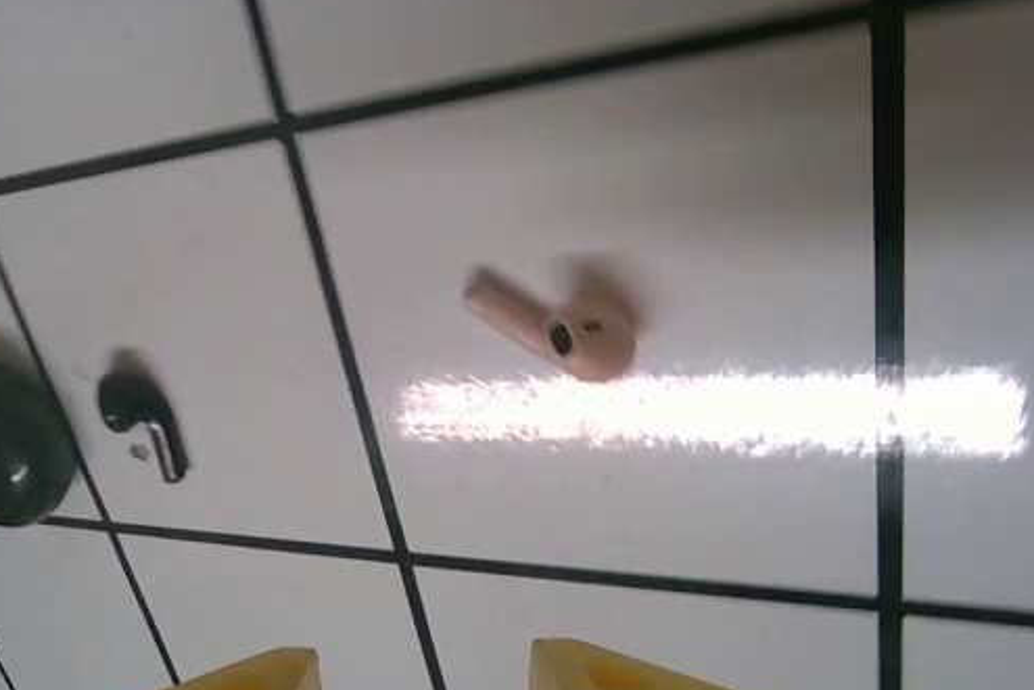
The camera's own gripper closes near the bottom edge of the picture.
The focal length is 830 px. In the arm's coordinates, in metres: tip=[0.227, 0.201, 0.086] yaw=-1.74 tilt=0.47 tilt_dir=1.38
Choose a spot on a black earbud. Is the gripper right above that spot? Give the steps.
Black earbud: pixel (128, 396)
Spot straight below the gripper: (604, 405)
Offset right in the picture ~ -0.115 m
Offset up in the picture ~ -0.020 m
Picture right, in the arm's axes = (cos(yaw), sin(yaw)) = (cos(-1.74), sin(-1.74)) = (-0.168, -0.986)
Picture up, in the arm's axes = (-sin(yaw), cos(yaw)) = (0.986, -0.168)
Move = offset right * picture right + offset up * picture up = -0.115 * (-0.168, -0.986) + (-0.020) * (0.986, -0.168) = (0.000, 0.117) m
New position = tip + move = (0.227, 0.201) + (0.000, 0.117) = (0.227, 0.318) m
Length of the move = sqrt(0.000**2 + 0.117**2) = 0.117 m
Lined up (within 0.02 m)? 0.117 >= 0.02, so no
